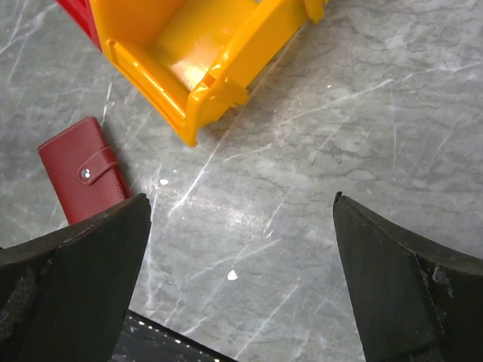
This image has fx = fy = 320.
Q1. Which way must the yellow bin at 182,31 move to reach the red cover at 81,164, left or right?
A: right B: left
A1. B

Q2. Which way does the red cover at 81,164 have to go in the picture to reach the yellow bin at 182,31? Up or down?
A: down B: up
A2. B

